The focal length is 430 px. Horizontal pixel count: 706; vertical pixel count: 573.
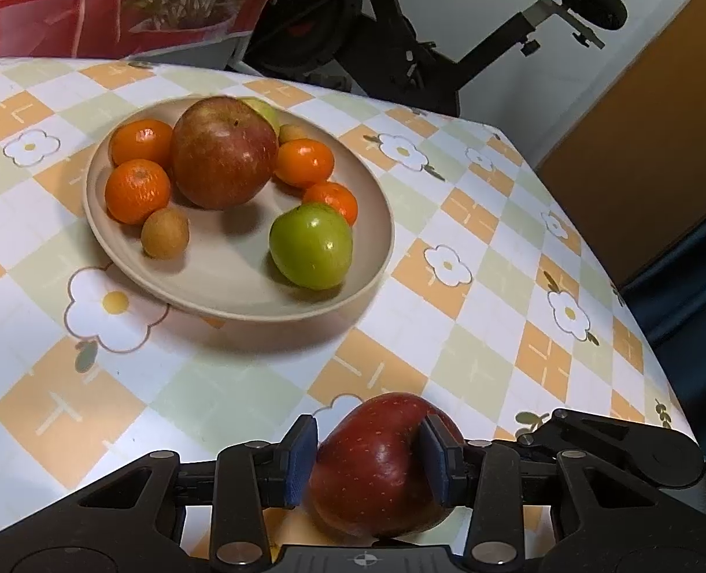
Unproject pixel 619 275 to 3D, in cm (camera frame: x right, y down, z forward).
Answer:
(57.5, -3.6, 81.0)

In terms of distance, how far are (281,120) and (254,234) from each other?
0.377ft

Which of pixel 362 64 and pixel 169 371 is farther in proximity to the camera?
pixel 362 64

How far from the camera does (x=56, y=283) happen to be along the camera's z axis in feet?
0.61

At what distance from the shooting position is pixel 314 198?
266 mm

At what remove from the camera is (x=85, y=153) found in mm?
243

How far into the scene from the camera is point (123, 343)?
0.19m

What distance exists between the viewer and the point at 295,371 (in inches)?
8.66

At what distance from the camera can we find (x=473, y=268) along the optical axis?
34.1 cm

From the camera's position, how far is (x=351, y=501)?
0.450 feet

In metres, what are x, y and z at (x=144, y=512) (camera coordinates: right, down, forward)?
(-0.040, 0.041, 0.066)

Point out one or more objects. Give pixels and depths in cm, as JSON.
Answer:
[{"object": "dark red apple", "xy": [381, 473], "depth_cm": 13.8}, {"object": "beige plate", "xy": [237, 296], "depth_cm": 22.6}, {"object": "large red apple", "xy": [222, 152], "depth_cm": 21.1}, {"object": "exercise bike", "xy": [392, 59], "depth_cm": 106.1}]

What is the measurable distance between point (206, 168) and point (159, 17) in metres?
0.90

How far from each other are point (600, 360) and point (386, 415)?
293mm

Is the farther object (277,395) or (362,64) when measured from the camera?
(362,64)

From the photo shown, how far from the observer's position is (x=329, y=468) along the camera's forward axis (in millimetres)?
146

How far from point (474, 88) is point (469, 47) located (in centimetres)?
14.6

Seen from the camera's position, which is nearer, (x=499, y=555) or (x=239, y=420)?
(x=499, y=555)
